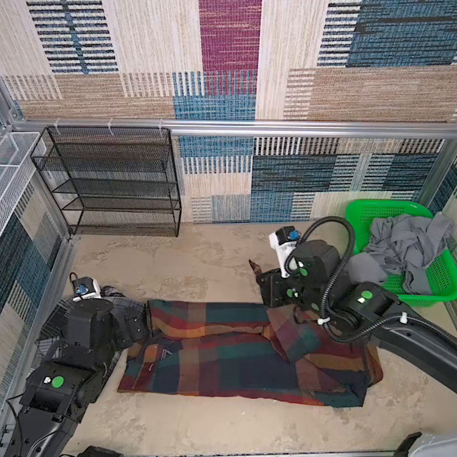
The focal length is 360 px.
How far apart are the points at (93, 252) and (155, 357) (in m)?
0.448
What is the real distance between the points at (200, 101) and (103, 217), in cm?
52.9
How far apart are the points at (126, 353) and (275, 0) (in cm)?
88.1
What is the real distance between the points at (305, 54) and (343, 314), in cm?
64.3
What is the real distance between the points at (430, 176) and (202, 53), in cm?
77.4
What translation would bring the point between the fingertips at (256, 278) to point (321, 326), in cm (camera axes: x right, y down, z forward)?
8.3, 6.5, -21.0
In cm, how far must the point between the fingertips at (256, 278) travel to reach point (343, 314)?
25.8
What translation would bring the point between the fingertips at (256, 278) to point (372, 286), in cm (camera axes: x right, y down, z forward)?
16.2, 0.2, -21.1
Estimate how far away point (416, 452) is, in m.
0.629
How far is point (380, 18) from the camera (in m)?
0.794
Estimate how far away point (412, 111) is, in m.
0.975
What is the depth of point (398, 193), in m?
1.200
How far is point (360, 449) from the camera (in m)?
0.809
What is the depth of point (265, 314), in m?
0.760
